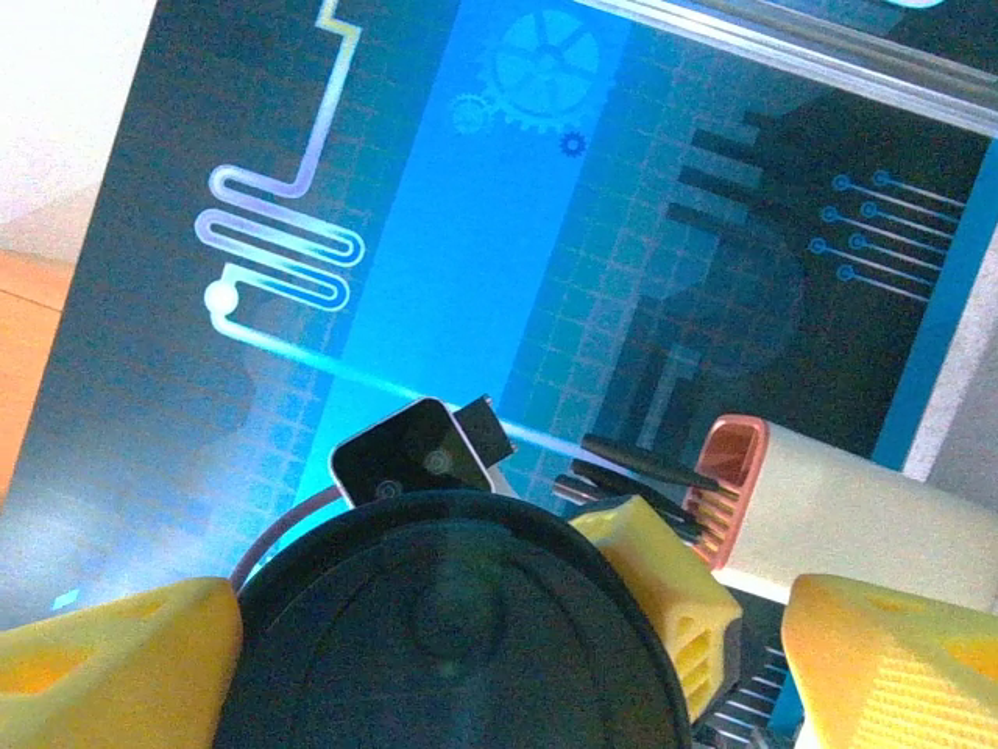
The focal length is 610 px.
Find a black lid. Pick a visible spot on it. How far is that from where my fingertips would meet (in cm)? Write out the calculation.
Where the fingertips would meet: at (510, 607), depth ~ 9.3 cm
Black lid: at (434, 620), depth ~ 10.1 cm
Ahead = object depth - fingertip depth = 10.1 - 9.3 = 0.8 cm
Right of the fingertips ~ -1.2 cm
Down from the fingertips ~ 0.5 cm
Straight-line distance = sqrt(ahead**2 + right**2 + down**2) = sqrt(0.8**2 + (-1.2)**2 + 0.5**2) = 1.5 cm
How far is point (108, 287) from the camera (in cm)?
72.0
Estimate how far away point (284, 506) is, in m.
0.718
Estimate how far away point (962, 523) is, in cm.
45.5
